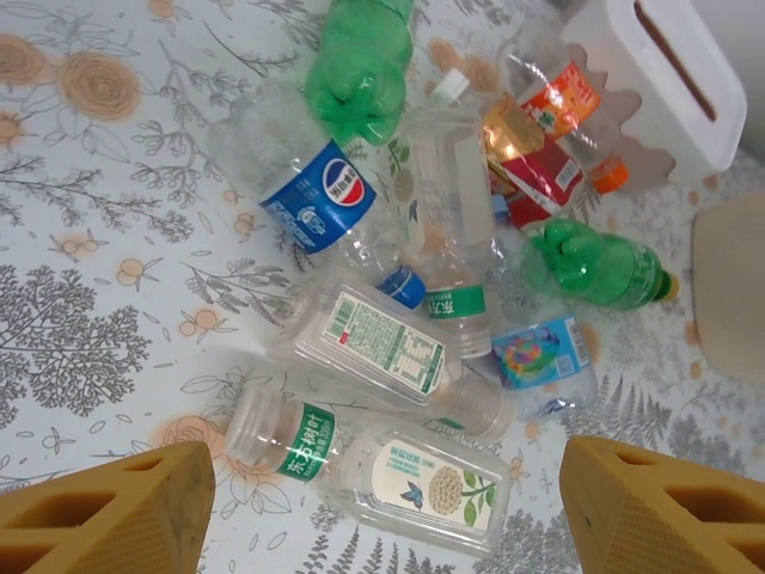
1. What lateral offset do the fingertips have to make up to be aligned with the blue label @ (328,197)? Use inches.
left 1.2 inches
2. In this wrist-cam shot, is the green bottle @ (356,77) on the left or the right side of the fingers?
left
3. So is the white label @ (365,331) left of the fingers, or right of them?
left
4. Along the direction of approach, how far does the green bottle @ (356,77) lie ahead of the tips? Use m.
approx. 0.224 meters
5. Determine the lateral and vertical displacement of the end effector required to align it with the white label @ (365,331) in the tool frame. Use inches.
left 0.4 inches, down 2.3 inches
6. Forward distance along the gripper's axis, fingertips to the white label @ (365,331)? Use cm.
approx. 14.7 centimeters
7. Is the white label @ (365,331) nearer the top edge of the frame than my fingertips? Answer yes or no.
yes
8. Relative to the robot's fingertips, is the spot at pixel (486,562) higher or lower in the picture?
lower
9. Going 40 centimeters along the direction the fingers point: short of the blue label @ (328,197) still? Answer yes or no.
no
